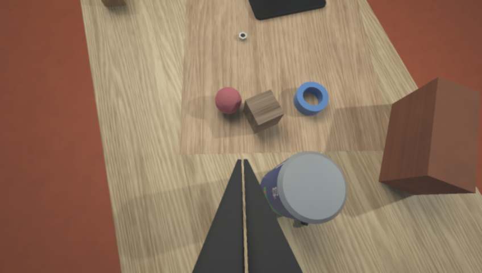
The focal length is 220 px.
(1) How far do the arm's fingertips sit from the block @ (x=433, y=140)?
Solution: 27.2cm
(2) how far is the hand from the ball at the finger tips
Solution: 20.5cm
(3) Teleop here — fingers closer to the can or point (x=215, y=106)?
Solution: the can
